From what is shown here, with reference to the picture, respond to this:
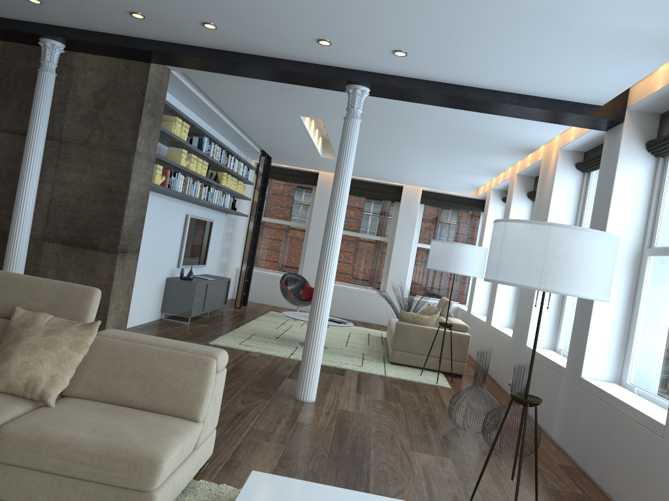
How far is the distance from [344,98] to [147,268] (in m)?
3.45

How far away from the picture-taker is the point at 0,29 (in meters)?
5.37

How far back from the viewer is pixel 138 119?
569 cm

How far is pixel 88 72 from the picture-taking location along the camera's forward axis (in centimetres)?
573

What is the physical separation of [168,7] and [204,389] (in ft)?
9.69

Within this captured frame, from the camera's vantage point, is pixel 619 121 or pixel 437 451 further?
pixel 619 121

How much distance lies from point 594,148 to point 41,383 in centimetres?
586

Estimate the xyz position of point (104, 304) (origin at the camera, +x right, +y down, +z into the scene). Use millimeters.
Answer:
(-2260, 535, 5685)

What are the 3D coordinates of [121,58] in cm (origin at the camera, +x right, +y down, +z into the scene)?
(-208, -188, 565)

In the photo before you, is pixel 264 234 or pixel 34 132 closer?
pixel 34 132

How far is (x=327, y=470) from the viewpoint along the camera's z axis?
368cm

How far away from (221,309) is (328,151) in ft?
11.3

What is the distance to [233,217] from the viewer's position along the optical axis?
37.7ft

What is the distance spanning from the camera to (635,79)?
14.0 ft

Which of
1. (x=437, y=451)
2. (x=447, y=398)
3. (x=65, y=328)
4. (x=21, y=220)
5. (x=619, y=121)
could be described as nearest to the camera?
(x=65, y=328)

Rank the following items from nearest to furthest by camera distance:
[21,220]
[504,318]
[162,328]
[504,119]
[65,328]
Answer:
[65,328] → [21,220] → [504,119] → [162,328] → [504,318]

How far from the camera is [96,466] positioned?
251cm

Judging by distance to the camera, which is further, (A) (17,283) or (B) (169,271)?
(B) (169,271)

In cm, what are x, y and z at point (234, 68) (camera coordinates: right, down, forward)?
(-93, -168, 536)

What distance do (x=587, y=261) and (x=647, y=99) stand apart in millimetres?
2327

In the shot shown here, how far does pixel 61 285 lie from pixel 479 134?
4.91 meters

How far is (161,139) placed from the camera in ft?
22.7

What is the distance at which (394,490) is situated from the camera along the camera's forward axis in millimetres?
3547
